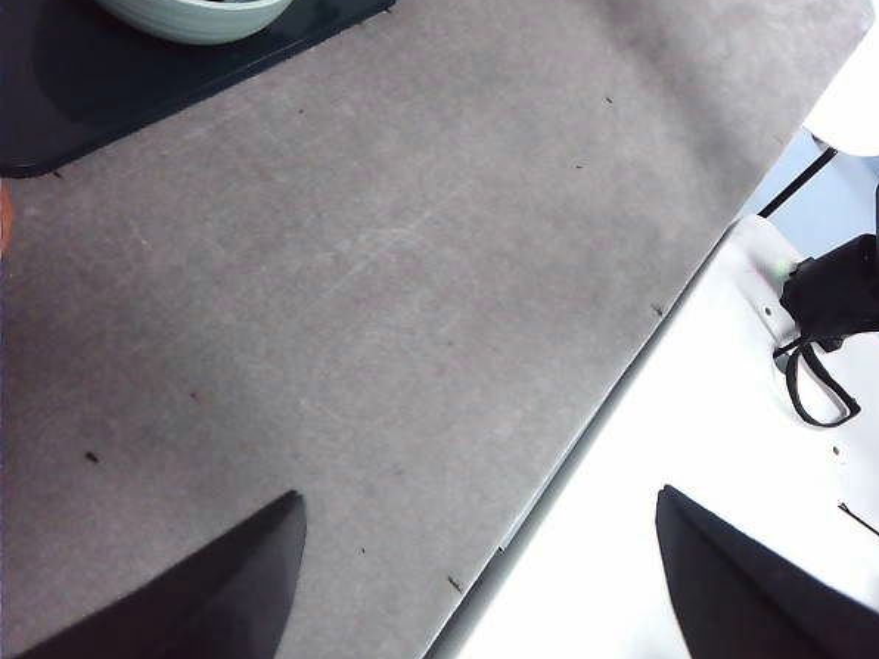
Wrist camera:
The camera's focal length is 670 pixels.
Prompt: gap between jaw tips and the dark tray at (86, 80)?
Response: About 0.290 m.

Prompt: gap between jaw tips and the bowl at (165, 14)?
Response: About 0.264 m.

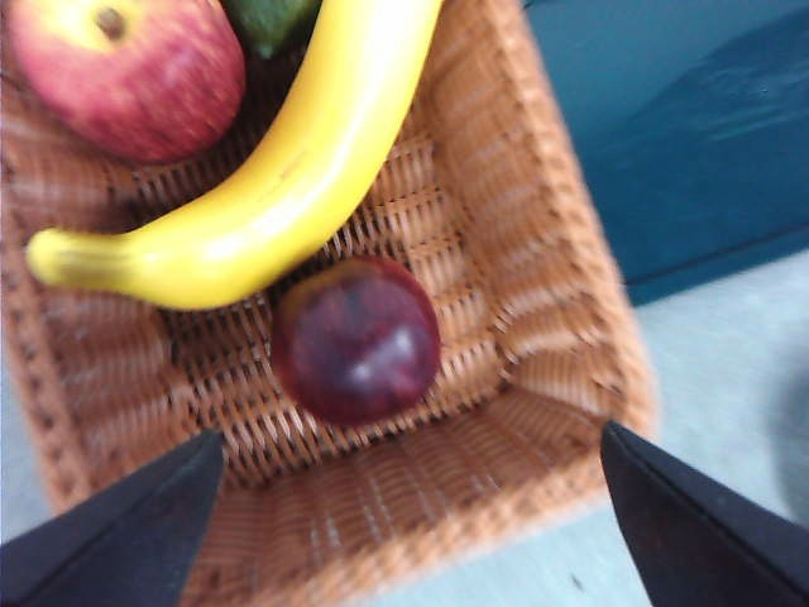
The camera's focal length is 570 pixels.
Prompt: gap between jaw tips and the brown wicker basket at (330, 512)?
Response: About 0.097 m.

Prompt: gap between jaw tips and the red apple at (142, 75)?
Response: About 0.142 m.

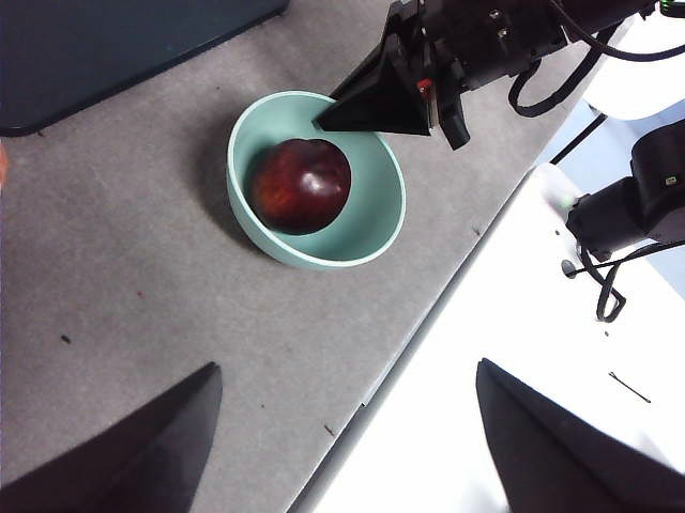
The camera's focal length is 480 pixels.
Prompt: gap between jaw tips and the red apple?
Response: About 0.184 m.

